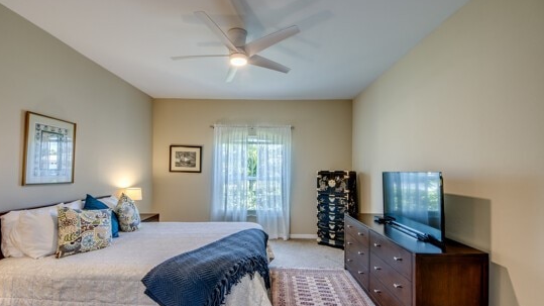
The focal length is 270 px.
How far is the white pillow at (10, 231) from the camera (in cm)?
219.5
